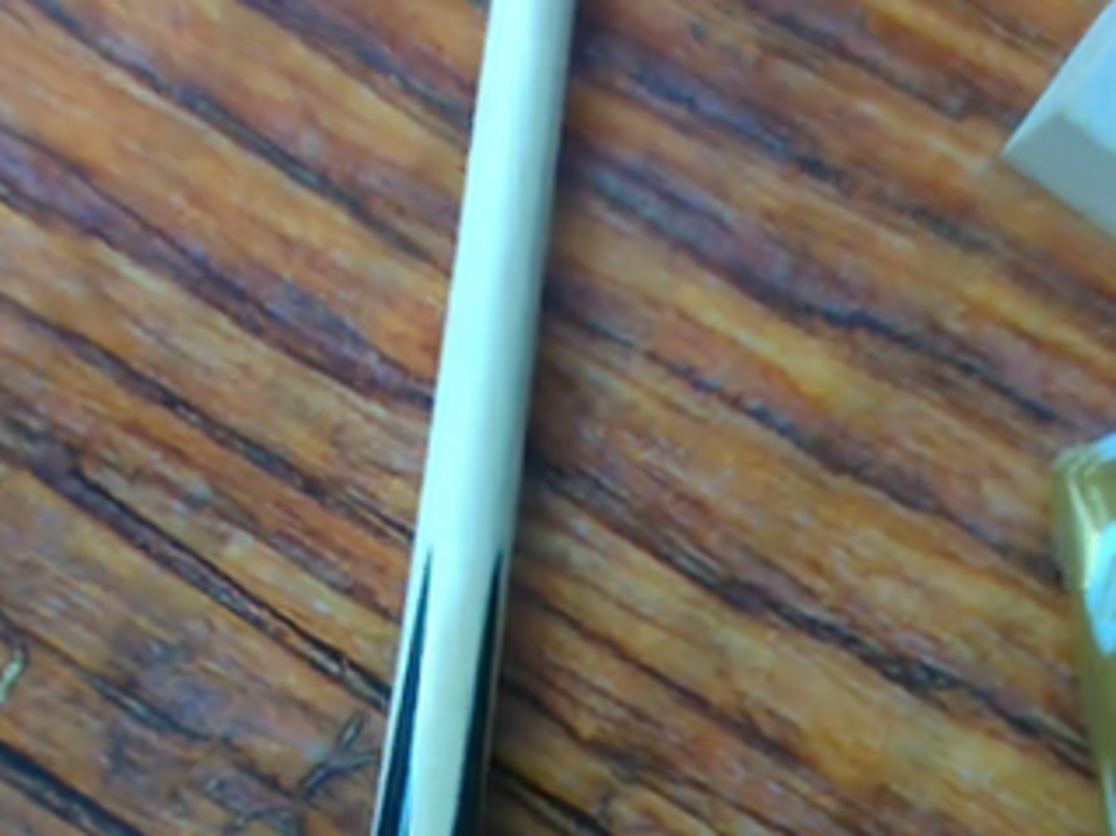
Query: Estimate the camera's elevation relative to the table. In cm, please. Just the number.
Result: 26.4
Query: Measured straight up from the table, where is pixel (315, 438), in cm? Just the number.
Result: 0.0
